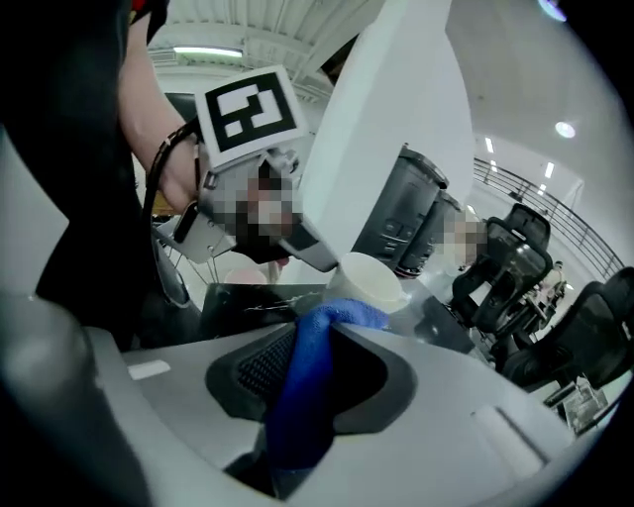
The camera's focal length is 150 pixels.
In this picture, how far from the camera is the spot at pixel (301,304)? [centimetres]
=> 19.6
What's the distance from my viewpoint to the spot at pixel (233,140)? [centimetres]
=> 7.1
Along the optical axis, what's the offset from the spot at pixel (259,203) to the spot at pixel (375,121)? [centimetres]
=> 29.9
So how far is the spot at pixel (259,214) from the spot at pixel (301,304)? [centimetres]
=> 13.7
How far off is the spot at pixel (259,214) from whoever took this picture? [centimetres]
=> 10.5
What is the distance between the camera and the spot at pixel (265,130)? [centimetres]
=> 7.5
Tell me how far into the scene the spot at pixel (442,338) sits, measured from the camera. [centimetres]
=> 21.6
